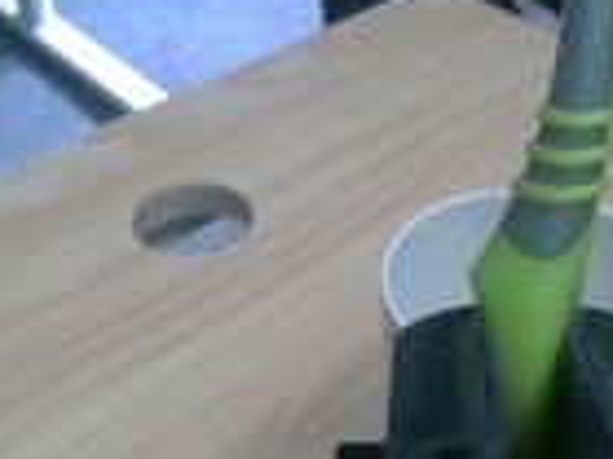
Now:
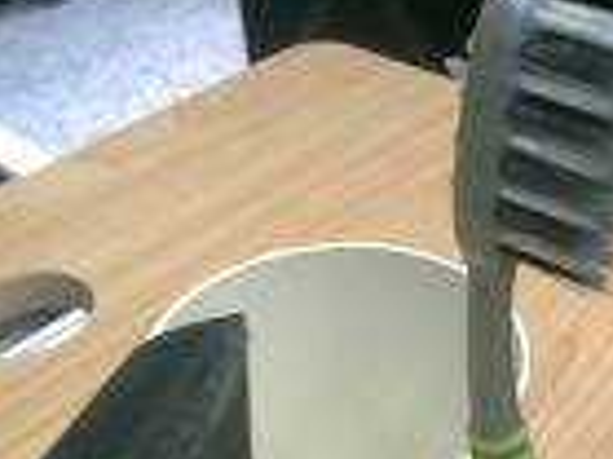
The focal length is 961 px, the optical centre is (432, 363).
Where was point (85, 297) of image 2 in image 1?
[240, 208]
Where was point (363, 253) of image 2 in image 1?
hidden
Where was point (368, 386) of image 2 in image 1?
hidden
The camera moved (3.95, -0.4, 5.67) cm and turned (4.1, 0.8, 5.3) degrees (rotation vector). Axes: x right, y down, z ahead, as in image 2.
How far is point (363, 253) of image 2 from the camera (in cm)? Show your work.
In image 1: hidden, so can't triangulate
Estimated depth ≈ 21.1 cm
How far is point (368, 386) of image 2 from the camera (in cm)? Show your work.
In image 1: hidden, so can't triangulate
Estimated depth ≈ 22.9 cm
